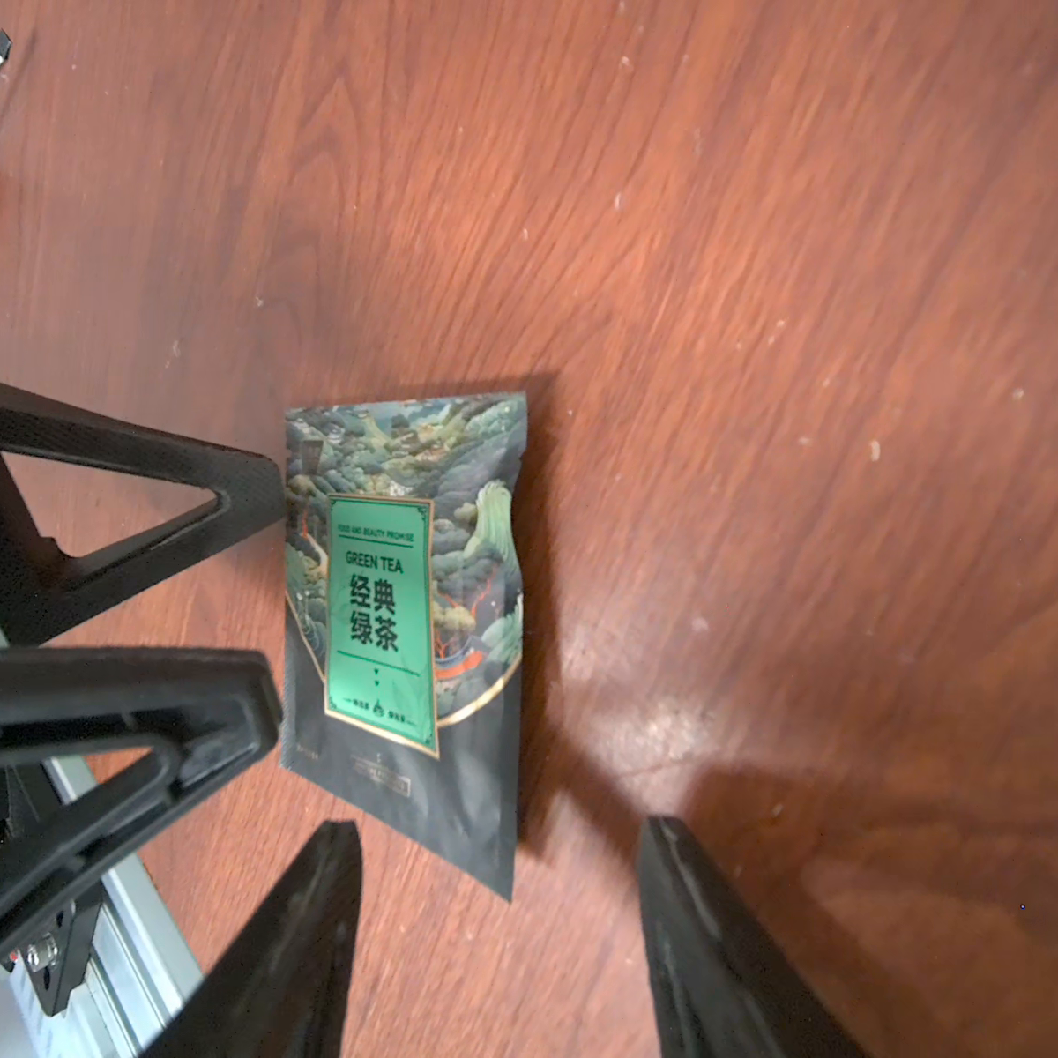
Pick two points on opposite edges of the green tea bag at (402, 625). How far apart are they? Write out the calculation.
True size ≈ 8.8 cm
Opposite edges: (400, 830), (406, 402)
Apparent size = sqrt((406 - 400)^2 + (830 - 402)^2) = 428 px
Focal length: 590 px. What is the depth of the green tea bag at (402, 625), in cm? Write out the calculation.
Distance = focal length * true size / apparent size = 590 * 8.8 / 428 = 12.1 cm
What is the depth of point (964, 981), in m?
0.079
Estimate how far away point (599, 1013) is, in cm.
11.0
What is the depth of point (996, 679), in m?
0.076
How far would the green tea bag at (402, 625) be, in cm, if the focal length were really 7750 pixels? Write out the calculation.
Distance = focal length * true size / apparent size = 7750 * 8.8 / 428 = 159.3 cm
